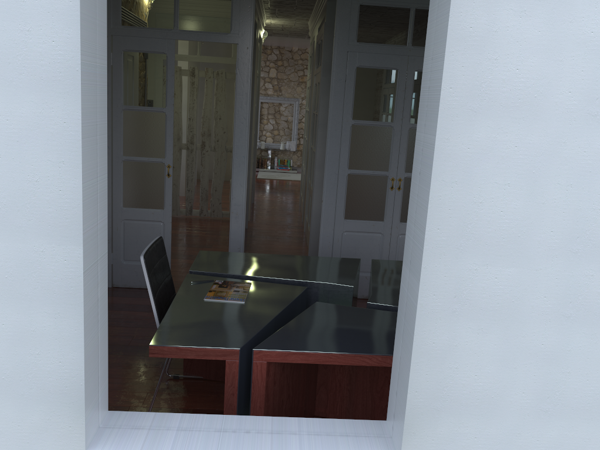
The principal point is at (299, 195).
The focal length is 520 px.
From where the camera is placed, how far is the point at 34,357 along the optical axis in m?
1.70

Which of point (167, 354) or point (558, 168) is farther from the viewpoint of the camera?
point (167, 354)

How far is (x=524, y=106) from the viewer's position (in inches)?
63.4

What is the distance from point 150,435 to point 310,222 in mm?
4302

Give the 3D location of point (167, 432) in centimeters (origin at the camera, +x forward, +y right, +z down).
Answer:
(165, -42, 75)

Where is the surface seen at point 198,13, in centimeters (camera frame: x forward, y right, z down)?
(427, -83, -150)

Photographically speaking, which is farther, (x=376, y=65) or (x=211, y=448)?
(x=376, y=65)

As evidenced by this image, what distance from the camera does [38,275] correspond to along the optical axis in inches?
65.0

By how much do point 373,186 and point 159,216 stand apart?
1.91 meters

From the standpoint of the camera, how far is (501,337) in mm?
1750

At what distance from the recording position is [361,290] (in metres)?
4.74

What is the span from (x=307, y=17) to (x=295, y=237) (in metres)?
3.40

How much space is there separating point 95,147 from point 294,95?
11435 mm

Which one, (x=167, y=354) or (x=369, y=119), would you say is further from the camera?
(x=369, y=119)

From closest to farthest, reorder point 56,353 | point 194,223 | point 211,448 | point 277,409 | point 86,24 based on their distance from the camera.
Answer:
point 86,24 → point 211,448 → point 56,353 → point 277,409 → point 194,223

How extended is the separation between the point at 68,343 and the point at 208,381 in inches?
66.3

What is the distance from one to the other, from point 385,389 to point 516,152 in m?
1.71

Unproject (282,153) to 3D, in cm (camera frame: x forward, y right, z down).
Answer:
(1292, -44, -106)

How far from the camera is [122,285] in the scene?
465cm

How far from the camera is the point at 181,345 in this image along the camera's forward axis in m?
2.28

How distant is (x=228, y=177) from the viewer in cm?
1094

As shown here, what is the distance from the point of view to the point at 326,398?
290 centimetres

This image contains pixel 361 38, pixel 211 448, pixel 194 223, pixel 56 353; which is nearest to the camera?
pixel 211 448
